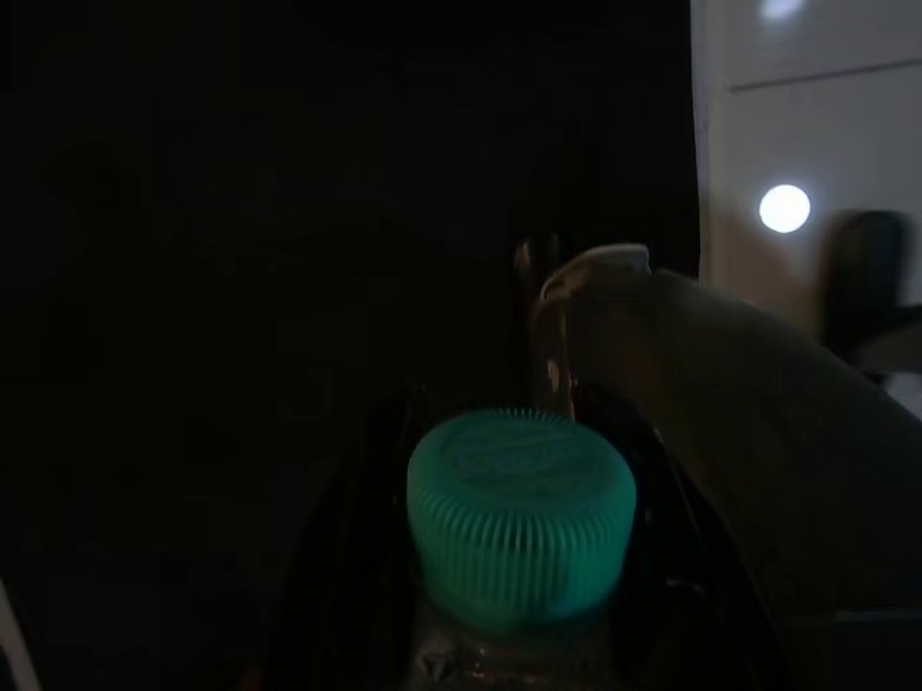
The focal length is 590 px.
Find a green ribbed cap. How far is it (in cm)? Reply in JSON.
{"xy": [520, 497], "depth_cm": 6.7}
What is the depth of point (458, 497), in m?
0.067
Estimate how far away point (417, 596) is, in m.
0.070
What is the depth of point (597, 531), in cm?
6.5
